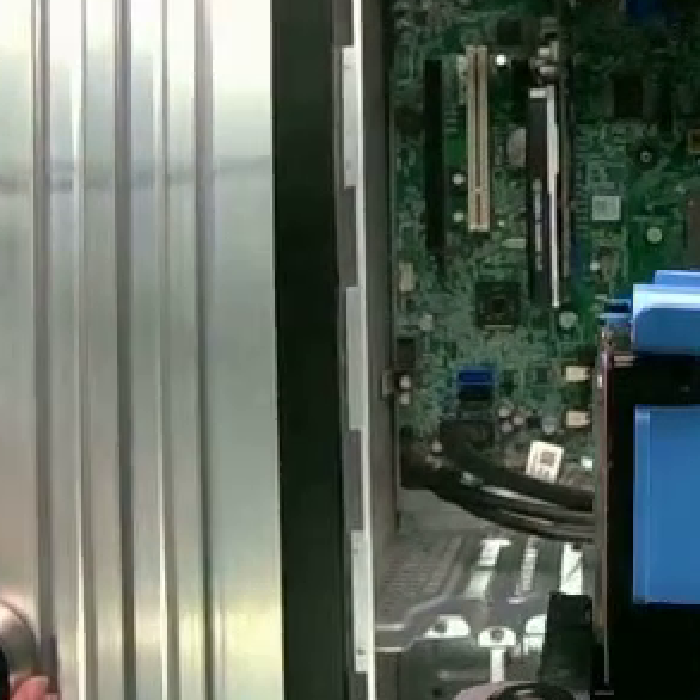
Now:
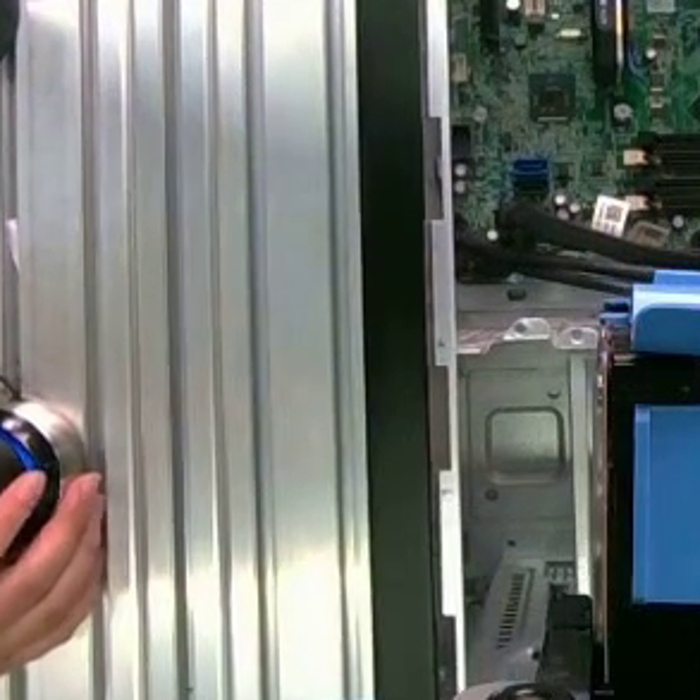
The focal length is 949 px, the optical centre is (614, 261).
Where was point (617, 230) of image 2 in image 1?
[551, 475]
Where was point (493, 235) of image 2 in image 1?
[437, 446]
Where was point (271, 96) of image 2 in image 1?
[222, 295]
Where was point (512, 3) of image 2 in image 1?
[458, 211]
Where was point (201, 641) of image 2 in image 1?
out of view
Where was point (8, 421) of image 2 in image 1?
out of view
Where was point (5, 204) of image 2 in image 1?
out of view
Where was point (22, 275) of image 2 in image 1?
out of view
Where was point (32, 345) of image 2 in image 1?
out of view
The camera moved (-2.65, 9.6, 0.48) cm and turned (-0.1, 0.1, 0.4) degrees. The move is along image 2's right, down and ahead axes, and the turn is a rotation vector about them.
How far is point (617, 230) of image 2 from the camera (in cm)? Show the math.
In image 1: (551, 475)
Lens distortion: small
With the camera's turn undone = (551, 475) rotated by (0.1, -0.1, -0.4) degrees = (551, 474)
Parallax in y = 474 - 230 = 244 px
Pixels from centre = 474 - 261 = 213 px
Depth = (focal length * move down - pixels from centre * move ahead) / parallax = (949 * 9.6 - 213 * 0.48) / 244 = (9110.4 - 102.24) / 244 = 9008.16 / 244 = 36.9 cm
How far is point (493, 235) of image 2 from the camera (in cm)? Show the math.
In image 1: (437, 446)
Lens distortion: small
With the camera's turn undone = (437, 446) rotated by (0.1, -0.1, -0.4) degrees = (437, 446)
Parallax in y = 446 - 235 = 211 px
Pixels from centre = 446 - 261 = 185 px
Depth = (focal length * move down - pixels from centre * move ahead) / parallax = (949 * 9.6 - 185 * 0.48) / 211 = (9110.4 - 88.8) / 211 = 9021.6 / 211 = 42.8 cm
